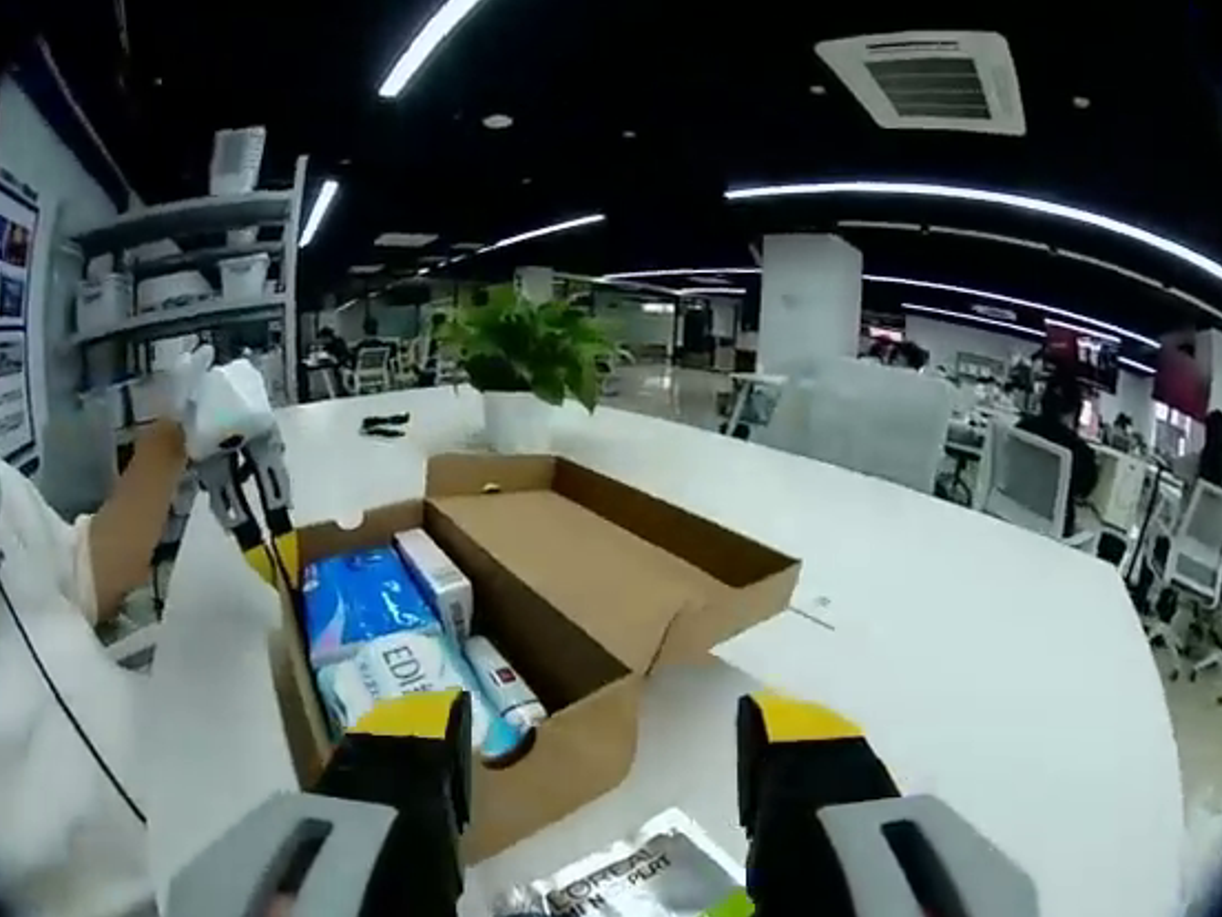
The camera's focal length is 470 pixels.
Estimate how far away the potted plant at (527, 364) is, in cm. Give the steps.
Real size ≈ 26.4 cm
Opposite edges: (477, 389), (603, 329)
Size in pixels = √((603 − 477)² + (389 − 329)²) = 140 px
Depth = focal length × real size ÷ size in pixels = 470 × 26.4 ÷ 140 = 88.6 cm
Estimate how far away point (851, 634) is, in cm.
37.7
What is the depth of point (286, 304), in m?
1.829
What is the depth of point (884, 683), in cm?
30.8
